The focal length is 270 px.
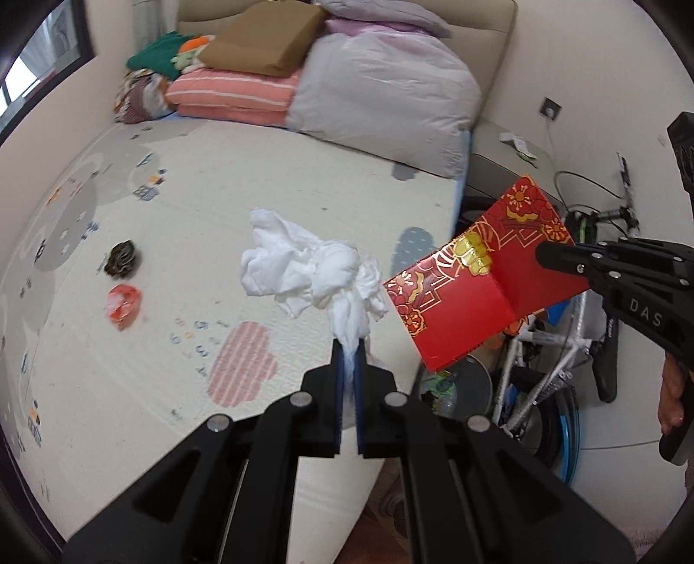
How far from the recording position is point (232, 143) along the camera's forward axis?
2.226 feet

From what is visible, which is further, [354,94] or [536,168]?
[536,168]

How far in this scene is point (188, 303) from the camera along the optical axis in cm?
45.2

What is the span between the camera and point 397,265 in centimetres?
52.3

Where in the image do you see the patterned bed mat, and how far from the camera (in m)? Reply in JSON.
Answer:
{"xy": [217, 182], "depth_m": 0.598}

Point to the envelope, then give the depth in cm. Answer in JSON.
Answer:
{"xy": [477, 286], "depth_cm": 19.3}

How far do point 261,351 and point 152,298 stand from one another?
0.907ft

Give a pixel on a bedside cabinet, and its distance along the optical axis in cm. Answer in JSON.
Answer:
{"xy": [508, 161], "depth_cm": 80.5}

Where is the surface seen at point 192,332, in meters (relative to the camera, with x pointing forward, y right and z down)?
(0.428, -0.290, 0.096)

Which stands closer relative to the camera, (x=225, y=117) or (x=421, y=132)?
(x=421, y=132)

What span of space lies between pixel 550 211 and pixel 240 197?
617 millimetres

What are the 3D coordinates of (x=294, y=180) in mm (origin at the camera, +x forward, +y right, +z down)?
(615, -134, -251)

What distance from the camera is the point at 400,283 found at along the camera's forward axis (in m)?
0.21

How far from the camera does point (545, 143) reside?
2.875 feet

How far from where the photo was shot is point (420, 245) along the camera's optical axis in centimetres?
55.0

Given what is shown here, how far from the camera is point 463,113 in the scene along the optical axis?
537mm

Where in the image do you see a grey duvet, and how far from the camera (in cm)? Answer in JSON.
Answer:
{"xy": [382, 87], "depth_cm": 51.1}

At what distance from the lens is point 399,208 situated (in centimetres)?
59.6

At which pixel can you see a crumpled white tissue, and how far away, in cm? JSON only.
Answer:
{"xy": [304, 269], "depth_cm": 12.5}

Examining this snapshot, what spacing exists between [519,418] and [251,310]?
72.5cm

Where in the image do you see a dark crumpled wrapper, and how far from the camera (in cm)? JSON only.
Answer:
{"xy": [122, 258], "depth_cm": 42.9}

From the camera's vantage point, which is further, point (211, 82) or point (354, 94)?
point (211, 82)

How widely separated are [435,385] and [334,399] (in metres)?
0.91
